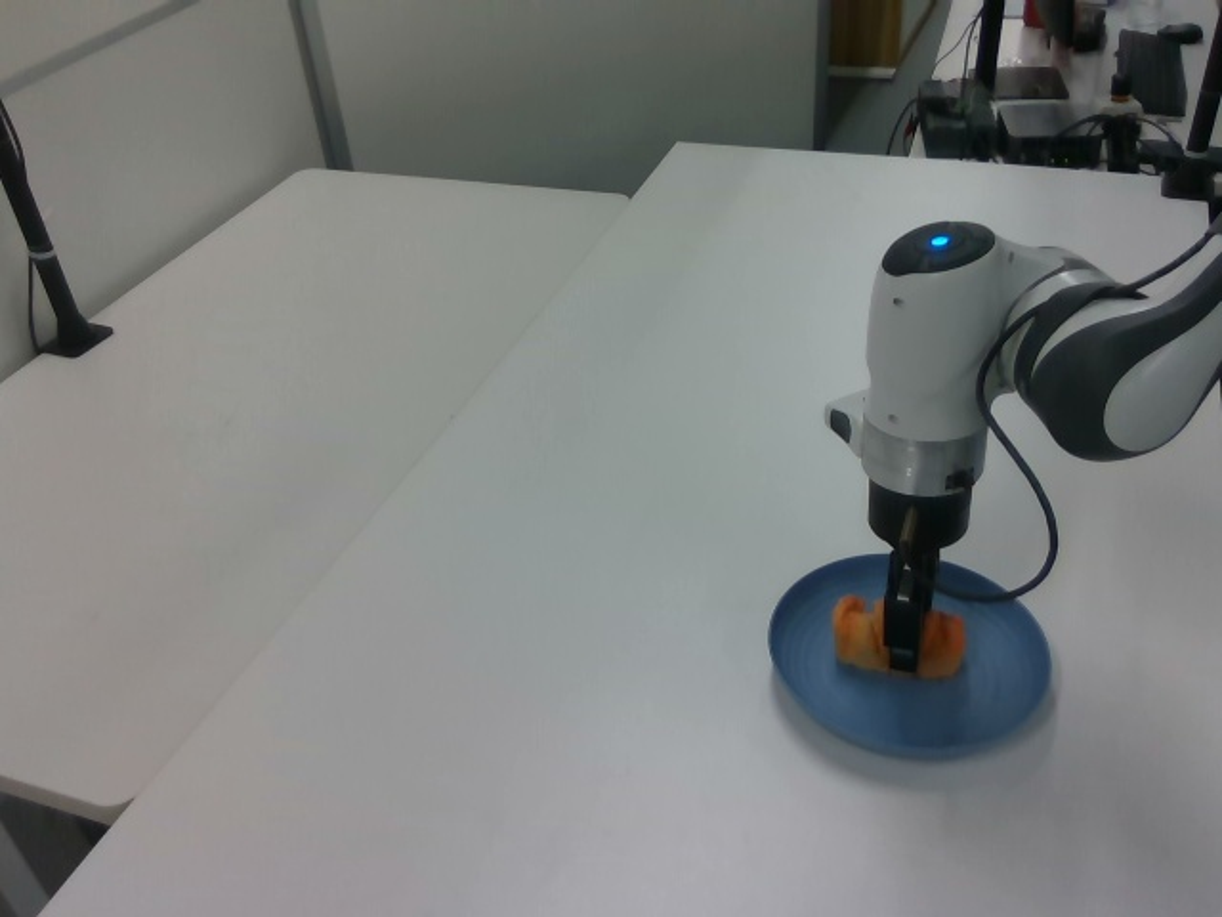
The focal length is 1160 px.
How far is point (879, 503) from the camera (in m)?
0.862
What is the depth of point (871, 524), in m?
0.882
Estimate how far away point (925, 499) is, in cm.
85.3
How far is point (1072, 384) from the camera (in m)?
0.715
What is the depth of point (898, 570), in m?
0.873
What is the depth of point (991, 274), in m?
0.746
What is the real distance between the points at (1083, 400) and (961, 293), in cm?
10.0
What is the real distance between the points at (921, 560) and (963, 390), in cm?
15.0
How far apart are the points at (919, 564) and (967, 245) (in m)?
0.246
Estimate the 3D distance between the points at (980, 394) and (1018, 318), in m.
0.057
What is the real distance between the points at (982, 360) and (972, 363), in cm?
0.8
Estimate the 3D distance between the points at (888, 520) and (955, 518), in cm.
4.7
